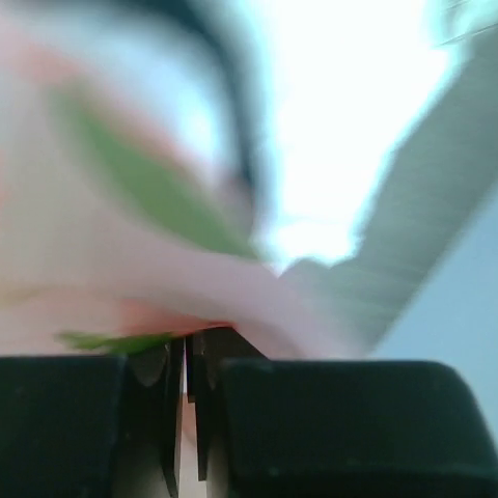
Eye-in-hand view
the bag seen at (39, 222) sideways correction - 70 millimetres to the left
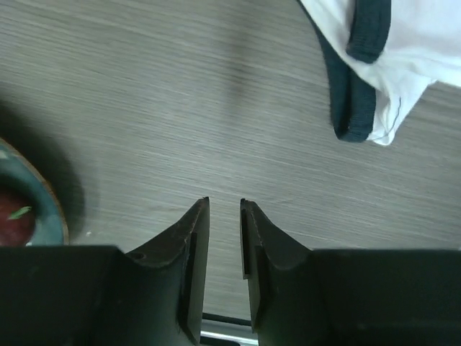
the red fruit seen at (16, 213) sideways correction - 153 millimetres to the left
